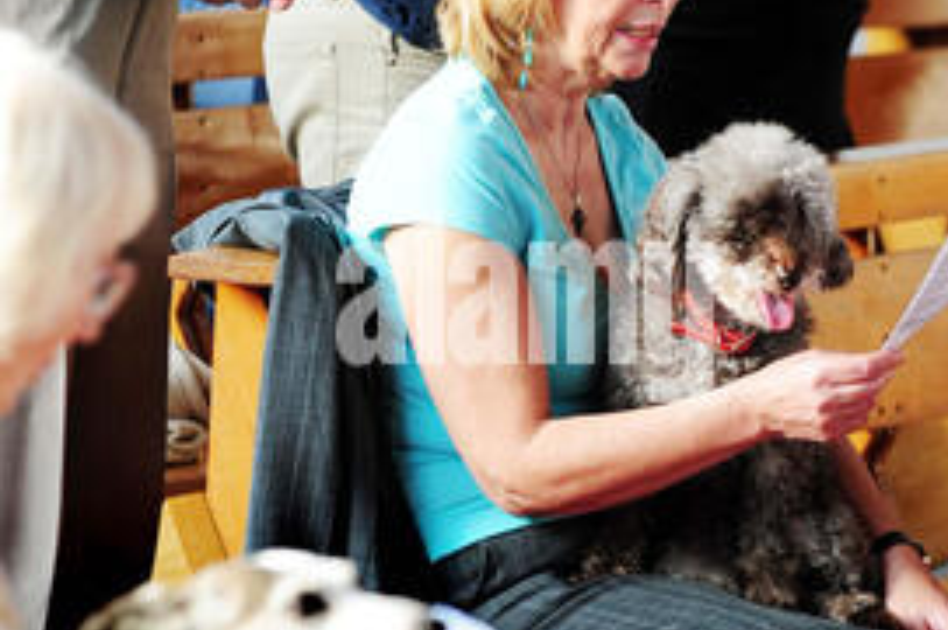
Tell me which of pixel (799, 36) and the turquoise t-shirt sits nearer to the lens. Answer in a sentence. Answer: That would be the turquoise t-shirt.
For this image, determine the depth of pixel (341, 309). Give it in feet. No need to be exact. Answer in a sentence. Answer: The depth is 8 feet.
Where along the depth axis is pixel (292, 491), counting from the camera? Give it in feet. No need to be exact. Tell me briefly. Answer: Depth: 8 feet.
